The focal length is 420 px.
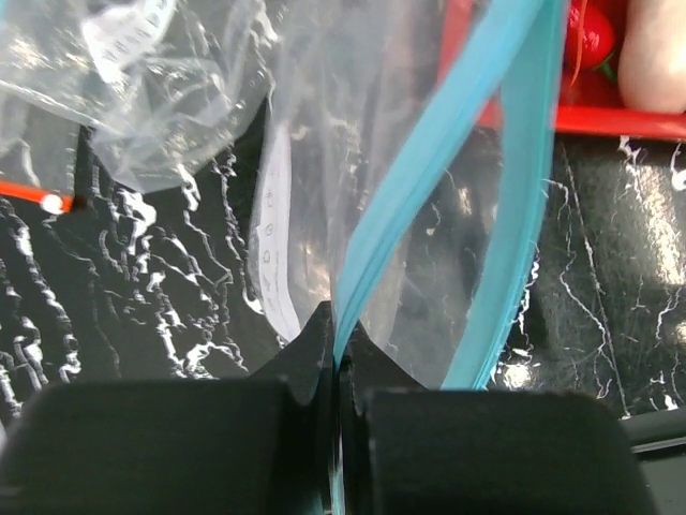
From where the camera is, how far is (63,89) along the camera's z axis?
1.005 ft

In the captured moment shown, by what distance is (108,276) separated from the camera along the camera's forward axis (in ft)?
1.266

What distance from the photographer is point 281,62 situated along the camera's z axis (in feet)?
1.089

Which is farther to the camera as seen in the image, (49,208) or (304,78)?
(49,208)

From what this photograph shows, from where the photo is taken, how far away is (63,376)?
1.347 ft

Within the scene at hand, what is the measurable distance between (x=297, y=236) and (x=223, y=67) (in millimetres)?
147

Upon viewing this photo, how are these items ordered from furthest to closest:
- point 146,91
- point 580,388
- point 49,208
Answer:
point 49,208, point 580,388, point 146,91

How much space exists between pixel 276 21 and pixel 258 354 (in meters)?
0.278

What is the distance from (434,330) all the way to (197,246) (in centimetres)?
21.9

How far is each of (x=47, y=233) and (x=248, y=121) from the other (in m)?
0.222

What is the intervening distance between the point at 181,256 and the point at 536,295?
30.4 centimetres

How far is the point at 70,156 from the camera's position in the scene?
37.0cm

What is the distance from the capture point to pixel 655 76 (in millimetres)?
259

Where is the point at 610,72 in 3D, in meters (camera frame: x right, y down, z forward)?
(0.187, -0.133, 0.291)

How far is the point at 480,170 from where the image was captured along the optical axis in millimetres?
333

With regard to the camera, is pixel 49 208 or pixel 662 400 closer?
pixel 662 400

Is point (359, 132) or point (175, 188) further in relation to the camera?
point (175, 188)

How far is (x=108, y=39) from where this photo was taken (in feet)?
0.987

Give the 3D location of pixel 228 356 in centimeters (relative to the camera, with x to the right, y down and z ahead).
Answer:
(-10.6, 8.7, 38.2)

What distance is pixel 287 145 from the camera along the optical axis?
0.345 meters

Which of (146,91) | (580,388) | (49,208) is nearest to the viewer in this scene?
(146,91)

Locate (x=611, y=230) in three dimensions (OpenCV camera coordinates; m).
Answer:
(0.206, -0.024, 0.320)

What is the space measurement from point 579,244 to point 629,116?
11.4 cm
